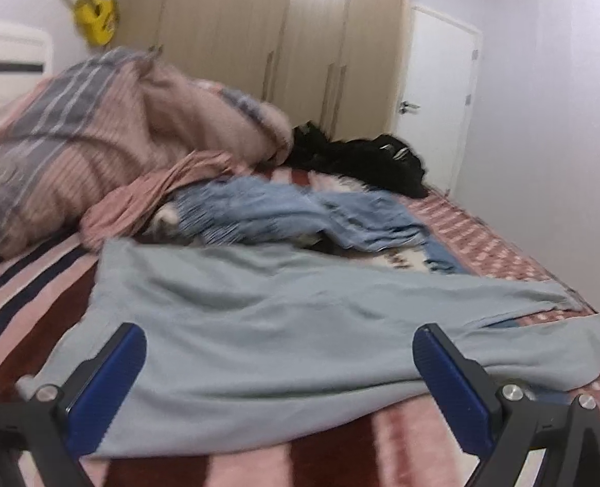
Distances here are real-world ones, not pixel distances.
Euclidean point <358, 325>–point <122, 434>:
26 centimeters
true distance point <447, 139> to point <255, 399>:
311 centimeters
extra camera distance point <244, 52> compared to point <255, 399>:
156 centimeters
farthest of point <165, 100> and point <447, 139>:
point <447, 139>
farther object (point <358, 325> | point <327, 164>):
point <327, 164>
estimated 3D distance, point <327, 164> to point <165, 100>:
69 centimeters
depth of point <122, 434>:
18 centimeters
